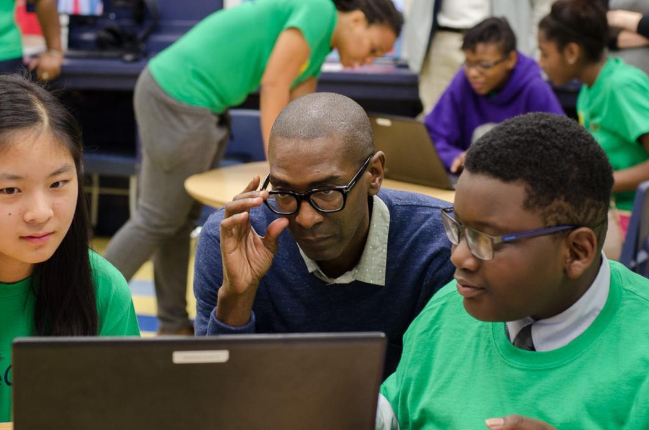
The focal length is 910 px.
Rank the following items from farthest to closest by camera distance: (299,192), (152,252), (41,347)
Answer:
(152,252) → (299,192) → (41,347)

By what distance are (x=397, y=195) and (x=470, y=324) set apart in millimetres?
487

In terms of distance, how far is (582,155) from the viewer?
47.0 inches

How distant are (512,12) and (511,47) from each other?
123 centimetres

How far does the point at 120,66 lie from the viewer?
4.20 meters

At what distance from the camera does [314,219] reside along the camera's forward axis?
5.00 ft

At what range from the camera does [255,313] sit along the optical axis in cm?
169

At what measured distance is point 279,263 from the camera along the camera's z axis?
1.66 metres

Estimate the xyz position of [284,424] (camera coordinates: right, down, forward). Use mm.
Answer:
(-41, 215, 933)

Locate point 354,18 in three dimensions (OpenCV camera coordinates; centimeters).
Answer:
(10, -63, 288)

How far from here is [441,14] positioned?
4267 mm

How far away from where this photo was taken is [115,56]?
4340 mm

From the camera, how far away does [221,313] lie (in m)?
1.53

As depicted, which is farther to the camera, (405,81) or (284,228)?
(405,81)

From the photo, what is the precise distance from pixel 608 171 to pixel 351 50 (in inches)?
70.1

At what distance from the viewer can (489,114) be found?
10.2ft

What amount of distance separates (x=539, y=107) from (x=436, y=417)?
6.39 feet

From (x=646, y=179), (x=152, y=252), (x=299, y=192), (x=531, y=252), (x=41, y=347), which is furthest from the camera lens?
(x=152, y=252)

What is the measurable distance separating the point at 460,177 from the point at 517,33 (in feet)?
10.5

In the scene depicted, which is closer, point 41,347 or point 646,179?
point 41,347

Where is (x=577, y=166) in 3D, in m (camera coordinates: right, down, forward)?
(0.33, -0.06, 1.18)

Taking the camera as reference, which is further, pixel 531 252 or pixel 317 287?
pixel 317 287

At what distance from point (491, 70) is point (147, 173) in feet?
3.97
